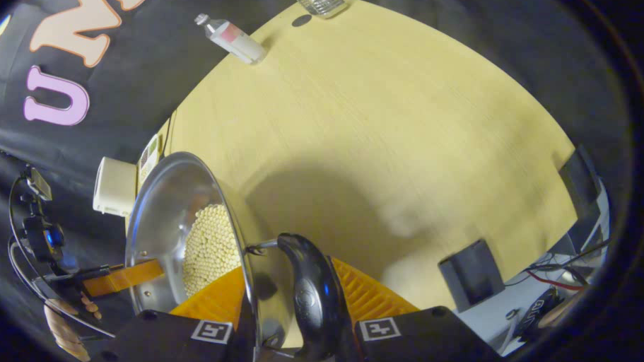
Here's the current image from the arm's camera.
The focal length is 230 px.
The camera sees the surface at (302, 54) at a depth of 37.5cm.
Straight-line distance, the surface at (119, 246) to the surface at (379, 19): 125.7cm.
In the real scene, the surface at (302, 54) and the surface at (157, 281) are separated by 48.8cm, point to point.
